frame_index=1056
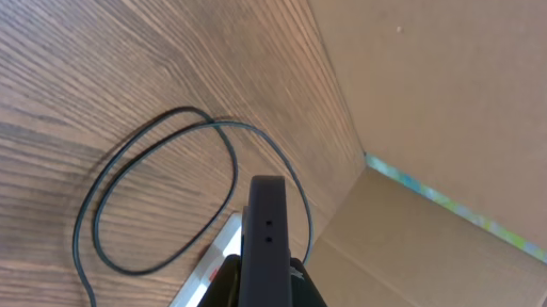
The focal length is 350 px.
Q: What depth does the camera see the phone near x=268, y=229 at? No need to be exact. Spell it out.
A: eight centimetres
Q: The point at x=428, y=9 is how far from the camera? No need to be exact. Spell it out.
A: thirty-one centimetres
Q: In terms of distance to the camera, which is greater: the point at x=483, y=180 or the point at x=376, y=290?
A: the point at x=376, y=290
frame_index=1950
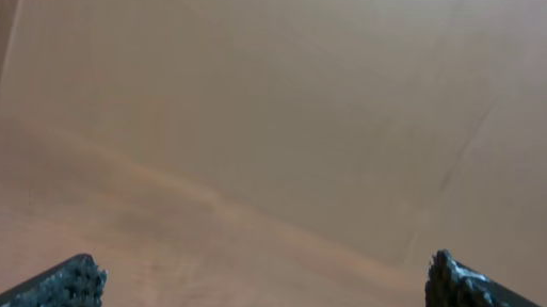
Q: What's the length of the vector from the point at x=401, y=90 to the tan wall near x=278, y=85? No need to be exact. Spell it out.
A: twenty-one centimetres
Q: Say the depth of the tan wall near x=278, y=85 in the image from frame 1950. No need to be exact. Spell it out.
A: sixty-one centimetres
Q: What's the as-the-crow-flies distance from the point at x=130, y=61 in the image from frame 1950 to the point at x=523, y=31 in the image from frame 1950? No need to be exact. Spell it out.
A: sixty-seven centimetres
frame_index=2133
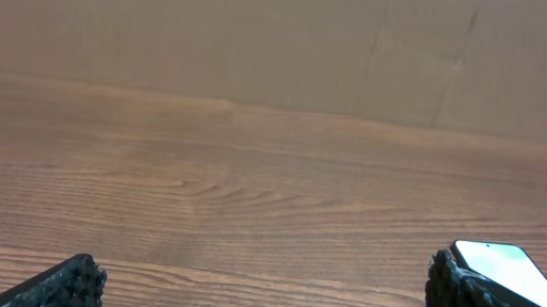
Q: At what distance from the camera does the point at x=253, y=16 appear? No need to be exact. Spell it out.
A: fifty-six centimetres
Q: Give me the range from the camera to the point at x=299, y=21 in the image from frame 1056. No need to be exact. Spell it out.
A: forty-one centimetres
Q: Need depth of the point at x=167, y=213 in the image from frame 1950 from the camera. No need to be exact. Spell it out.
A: fifty-two centimetres
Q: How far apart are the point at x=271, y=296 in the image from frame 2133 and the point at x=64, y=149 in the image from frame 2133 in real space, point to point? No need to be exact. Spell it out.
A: thirty-two centimetres
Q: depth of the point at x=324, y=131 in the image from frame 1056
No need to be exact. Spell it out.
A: sixty centimetres
